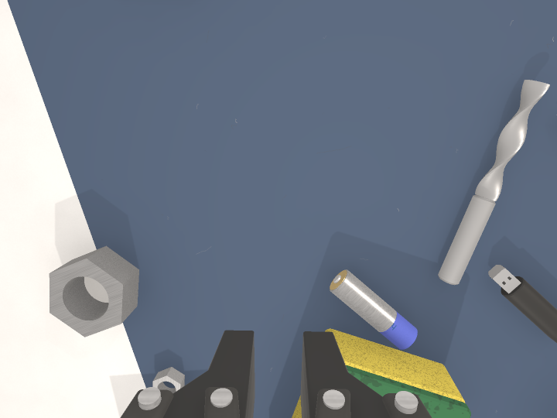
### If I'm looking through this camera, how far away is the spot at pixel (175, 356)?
9.0 inches

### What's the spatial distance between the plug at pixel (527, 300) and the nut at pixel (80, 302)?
9.2 inches

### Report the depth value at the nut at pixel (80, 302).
8.4 inches

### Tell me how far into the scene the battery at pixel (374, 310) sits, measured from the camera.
7.8 inches

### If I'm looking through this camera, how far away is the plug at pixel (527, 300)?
7.7 inches

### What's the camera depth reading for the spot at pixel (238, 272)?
8.4 inches

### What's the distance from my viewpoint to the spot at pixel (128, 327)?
8.9 inches

